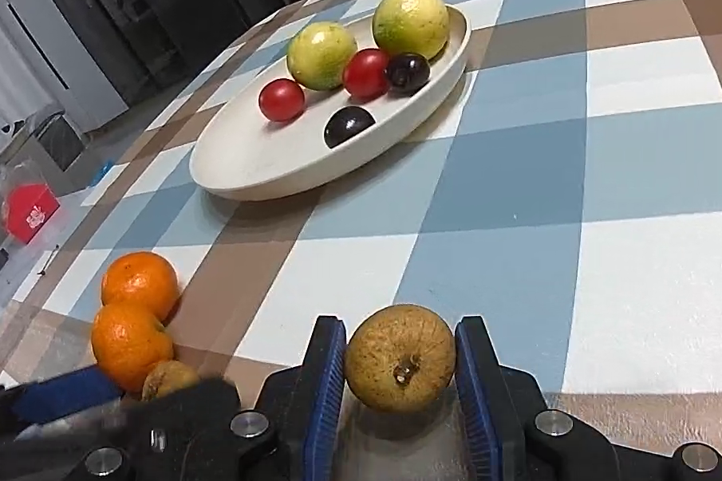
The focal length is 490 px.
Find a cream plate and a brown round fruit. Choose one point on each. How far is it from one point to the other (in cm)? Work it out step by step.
Cream plate: pixel (248, 155), depth: about 32.1 cm
Brown round fruit: pixel (399, 360), depth: about 11.0 cm
Offset across the image: about 12.6 cm
Depth offset = 32.1 - 11.0 = 21.1 cm
Distance = sqrt(offset across the image^2 + depth offset^2) = sqrt(12.6^2 + 21.1^2) = 24.6 cm
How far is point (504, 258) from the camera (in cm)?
16.9
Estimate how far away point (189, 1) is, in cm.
202.7
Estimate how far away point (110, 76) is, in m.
2.675
